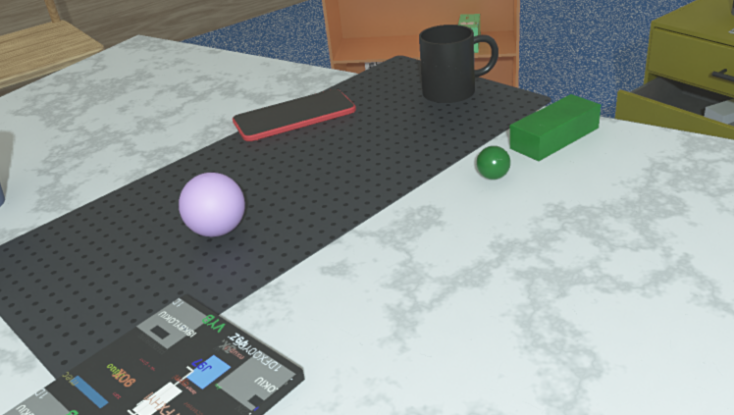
Prompt: What's the camera's distance to the phone @ (292, 114)?
Response: around 96.8 cm

Prompt: Which is the closer of the two, the mug @ (451, 62) or the ball @ (211, 204)?
Response: the ball

Prompt: Tell me the distance from the viewpoint to the block @ (554, 127).
Response: around 81.8 cm

Prompt: Which has the larger depth value, pixel (12, 351) or pixel (143, 116)?
Response: pixel (143, 116)

Prompt: Is it more than 32 cm from the camera to pixel (237, 190)?
Response: yes

